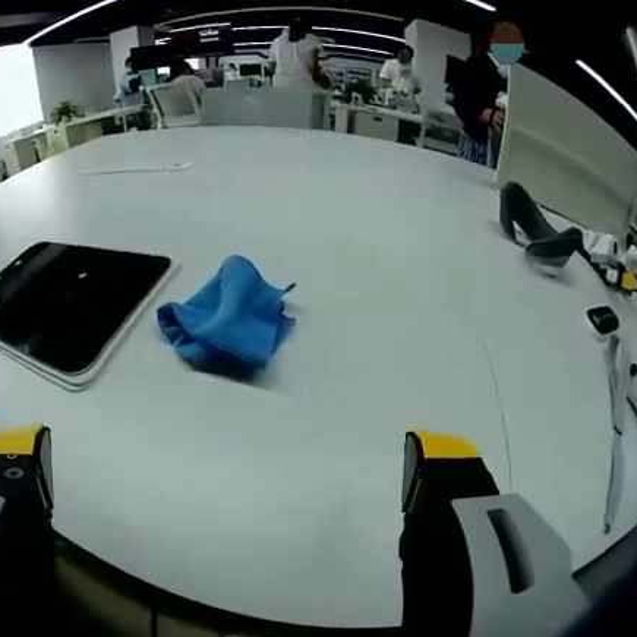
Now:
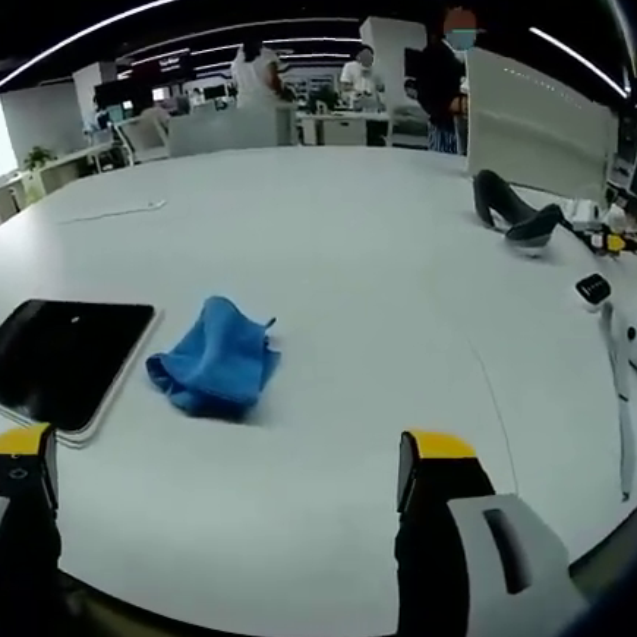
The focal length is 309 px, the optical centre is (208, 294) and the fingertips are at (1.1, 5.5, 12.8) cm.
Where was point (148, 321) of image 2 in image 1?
[163, 272]
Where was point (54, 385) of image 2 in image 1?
[58, 328]
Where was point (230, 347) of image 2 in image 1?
[245, 307]
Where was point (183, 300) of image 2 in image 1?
[202, 257]
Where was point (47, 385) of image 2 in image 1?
[50, 327]
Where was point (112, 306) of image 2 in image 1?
[127, 254]
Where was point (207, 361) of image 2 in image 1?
[221, 316]
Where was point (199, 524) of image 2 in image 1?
[193, 486]
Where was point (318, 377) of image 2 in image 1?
[331, 349]
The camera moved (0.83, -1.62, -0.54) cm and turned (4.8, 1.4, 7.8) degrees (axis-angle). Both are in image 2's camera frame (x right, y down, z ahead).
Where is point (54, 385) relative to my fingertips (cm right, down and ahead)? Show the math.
Same point in image 1: (58, 328)
Lens distortion: too large to triangulate
Depth by eye ≈ 24.5 cm
Right of the camera ≈ -13.9 cm
Down from the camera ≈ 8.2 cm
Offset = (right, down, depth) - fingertips = (-13.9, 8.2, 24.5) - (1.1, 5.5, 12.8) = (-15.0, 2.7, 11.7) cm
Between the fingers? no
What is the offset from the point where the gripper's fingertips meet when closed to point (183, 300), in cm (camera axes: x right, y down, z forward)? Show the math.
Same point in image 1: (202, 257)
Lens distortion: too large to triangulate
Depth by eye ≈ 32.7 cm
Right of the camera = (x - centre x) * depth / focal length = (183 - 208) * 32.7 / 309 = -2.6 cm
Down from the camera = (y - centre y) * depth / focal length = (300 - 294) * 32.7 / 309 = 0.6 cm
Offset = (right, down, depth) - fingertips = (-2.6, 0.6, 32.7) - (1.1, 5.5, 12.8) = (-3.7, -4.9, 19.9) cm
Between the fingers? no
